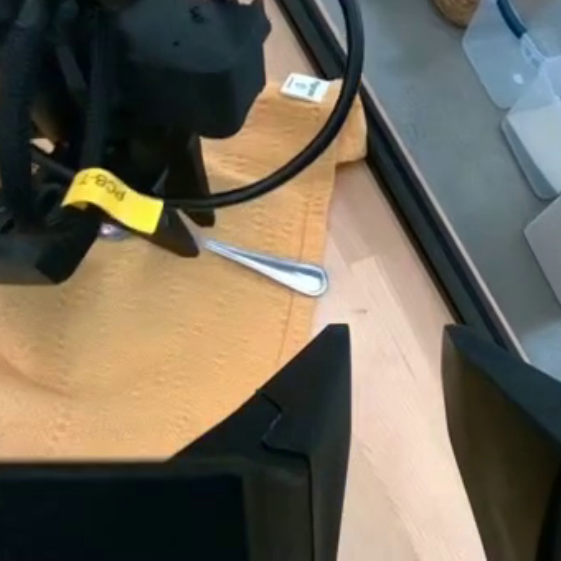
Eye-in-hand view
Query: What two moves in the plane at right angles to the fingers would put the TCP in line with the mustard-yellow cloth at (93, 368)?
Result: 6 inches left, then 4 inches down
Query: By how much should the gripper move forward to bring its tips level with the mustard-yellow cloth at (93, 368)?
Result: 6 inches
